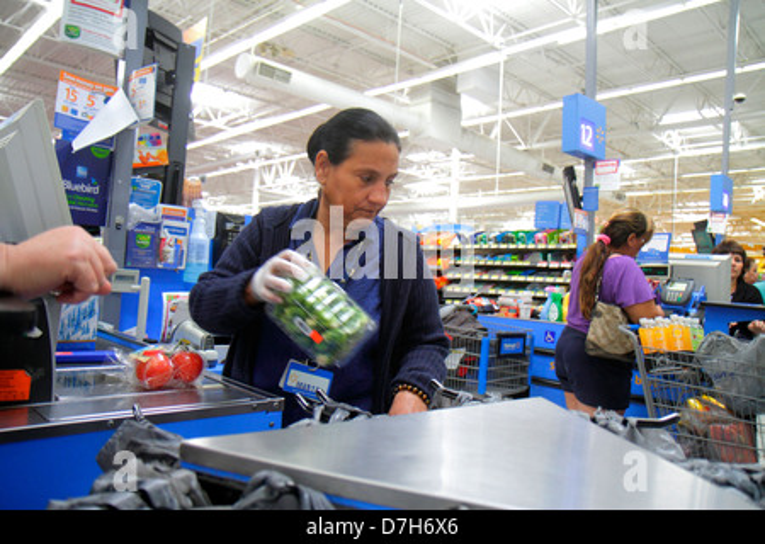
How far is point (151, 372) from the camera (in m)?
1.459
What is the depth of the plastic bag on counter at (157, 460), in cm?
60.4
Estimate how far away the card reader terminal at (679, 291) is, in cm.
463.9
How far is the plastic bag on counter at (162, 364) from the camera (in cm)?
149.4
